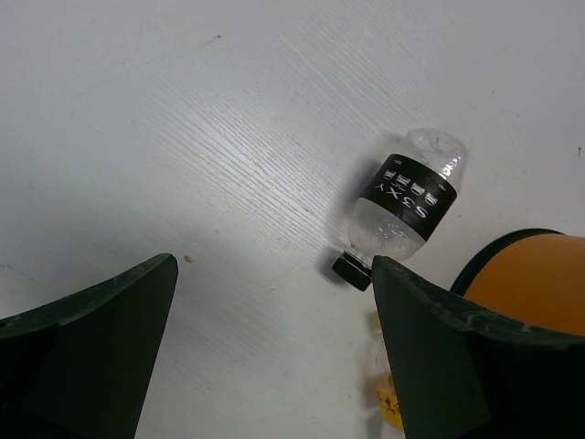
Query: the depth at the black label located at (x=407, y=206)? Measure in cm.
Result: 25
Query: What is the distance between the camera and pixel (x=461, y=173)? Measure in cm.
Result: 26
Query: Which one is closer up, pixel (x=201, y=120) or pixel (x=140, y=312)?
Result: pixel (x=140, y=312)
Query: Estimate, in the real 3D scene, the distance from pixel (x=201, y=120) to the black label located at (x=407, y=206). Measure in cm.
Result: 16
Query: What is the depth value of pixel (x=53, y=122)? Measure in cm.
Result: 24
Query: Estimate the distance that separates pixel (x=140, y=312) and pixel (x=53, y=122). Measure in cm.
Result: 19
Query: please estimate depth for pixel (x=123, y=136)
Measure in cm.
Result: 25
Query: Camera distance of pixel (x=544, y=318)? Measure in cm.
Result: 26
